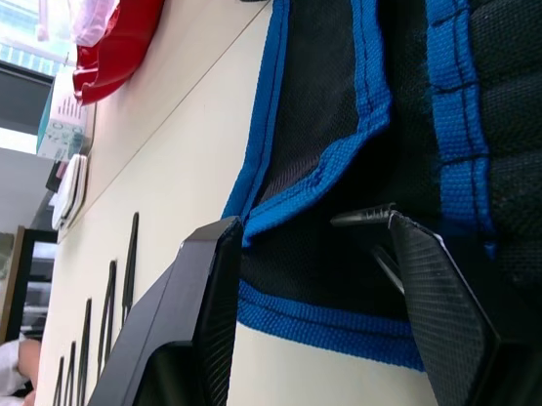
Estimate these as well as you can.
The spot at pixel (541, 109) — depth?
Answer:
7.5 centimeters
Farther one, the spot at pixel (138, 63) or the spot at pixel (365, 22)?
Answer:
the spot at pixel (138, 63)
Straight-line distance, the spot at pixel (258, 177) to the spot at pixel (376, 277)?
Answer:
7.1 centimeters
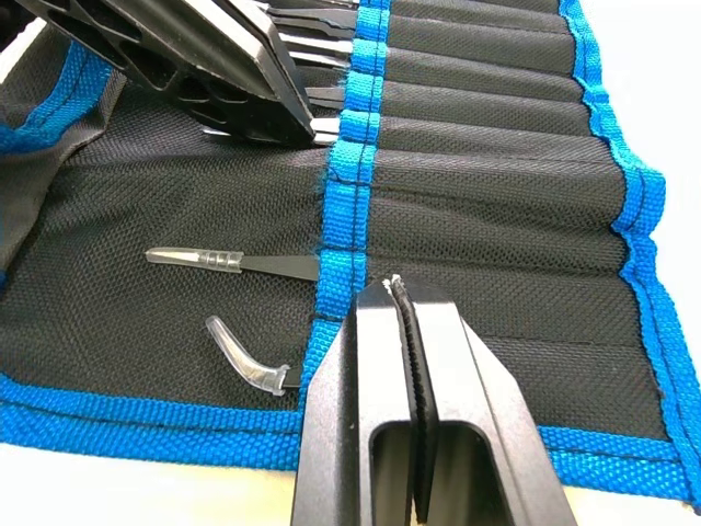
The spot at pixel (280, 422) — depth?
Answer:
9.0 centimeters
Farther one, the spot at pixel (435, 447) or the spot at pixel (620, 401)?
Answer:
the spot at pixel (620, 401)
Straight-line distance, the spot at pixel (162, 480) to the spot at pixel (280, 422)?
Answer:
2.6 centimeters
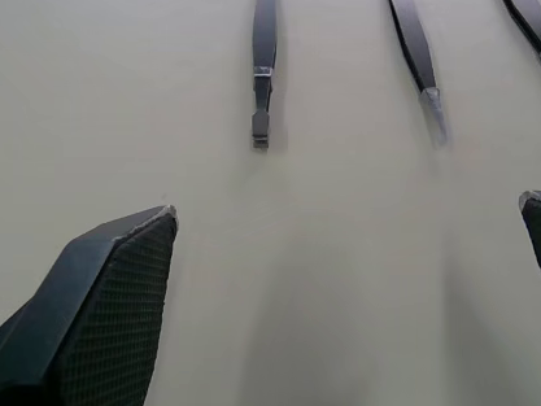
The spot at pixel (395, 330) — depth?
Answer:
12.3 centimeters
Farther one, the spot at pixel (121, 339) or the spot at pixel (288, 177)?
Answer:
the spot at pixel (288, 177)
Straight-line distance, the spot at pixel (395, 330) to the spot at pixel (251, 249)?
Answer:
4.1 centimeters
